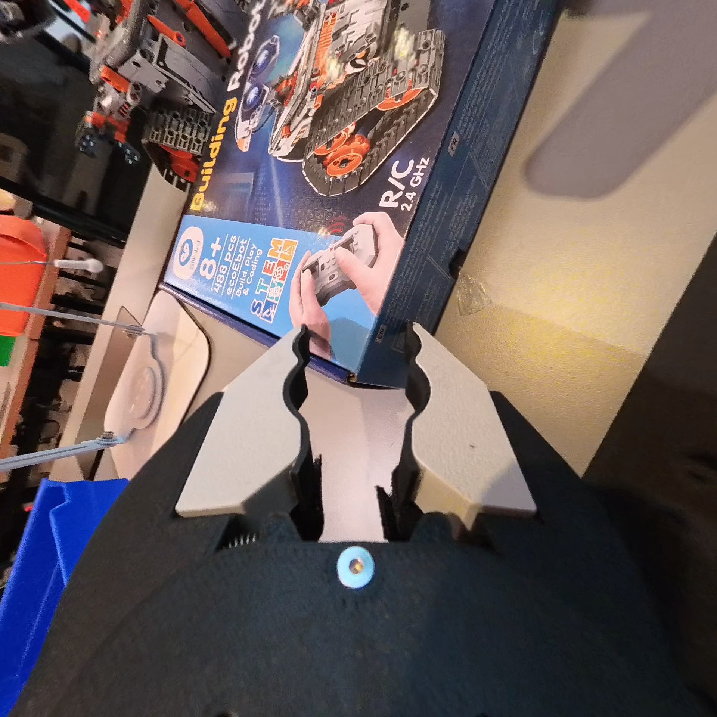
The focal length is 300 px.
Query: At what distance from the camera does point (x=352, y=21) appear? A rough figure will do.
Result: 16 centimeters
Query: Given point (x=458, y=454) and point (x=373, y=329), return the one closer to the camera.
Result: point (x=458, y=454)
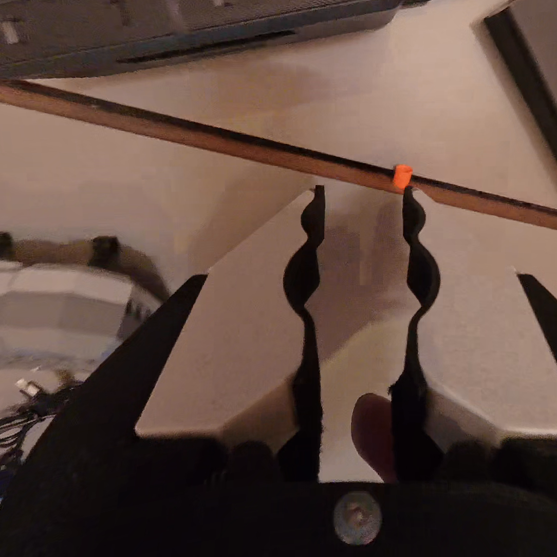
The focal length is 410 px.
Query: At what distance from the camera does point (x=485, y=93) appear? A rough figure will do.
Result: 15 centimeters
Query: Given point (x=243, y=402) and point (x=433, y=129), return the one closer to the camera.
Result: point (x=243, y=402)
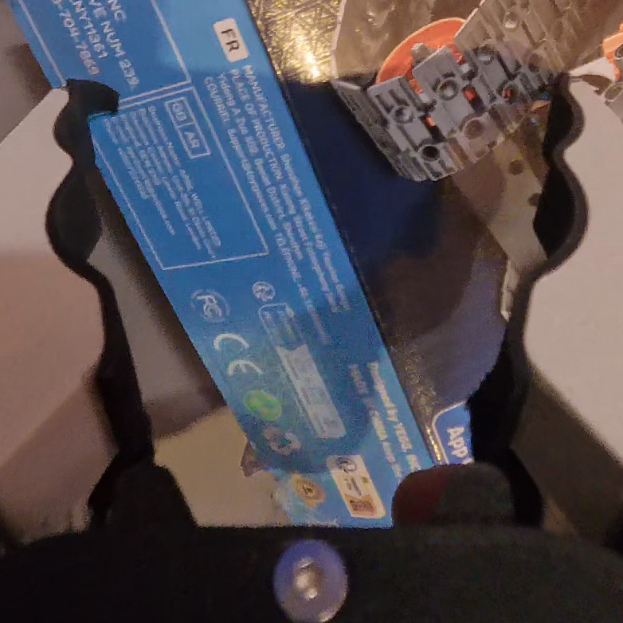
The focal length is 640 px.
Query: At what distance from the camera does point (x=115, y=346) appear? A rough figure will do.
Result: 8 centimeters
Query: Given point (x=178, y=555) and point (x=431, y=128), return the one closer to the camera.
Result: point (x=178, y=555)
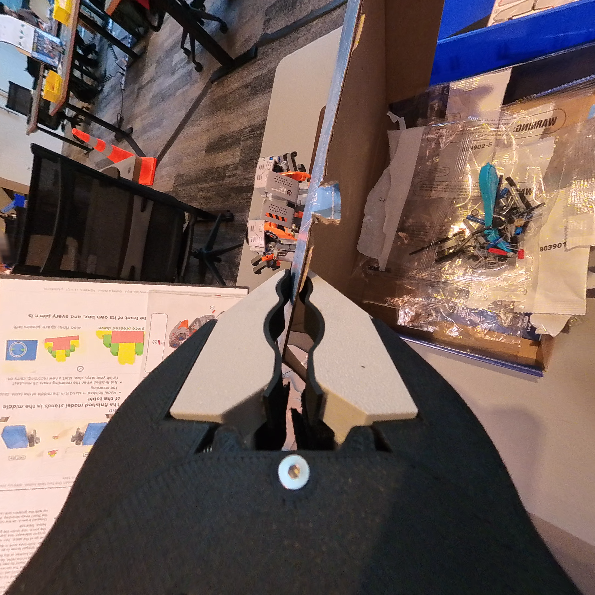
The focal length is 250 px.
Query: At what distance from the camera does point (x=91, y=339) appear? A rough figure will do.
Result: 30 centimeters
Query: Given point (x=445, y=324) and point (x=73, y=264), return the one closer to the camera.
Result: point (x=445, y=324)
